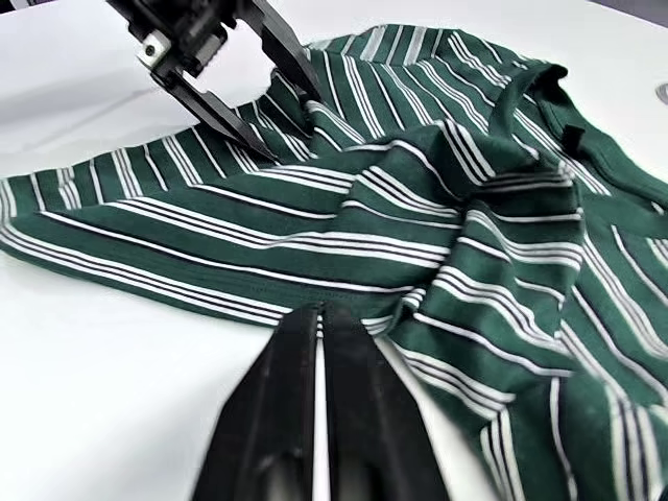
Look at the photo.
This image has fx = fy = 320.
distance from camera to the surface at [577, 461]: 110mm
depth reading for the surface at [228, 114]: 207mm
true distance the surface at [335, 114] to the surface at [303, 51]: 47mm
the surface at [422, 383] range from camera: 152mm
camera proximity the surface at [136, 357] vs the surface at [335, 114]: The surface at [136, 357]
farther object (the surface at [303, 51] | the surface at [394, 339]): The surface at [303, 51]
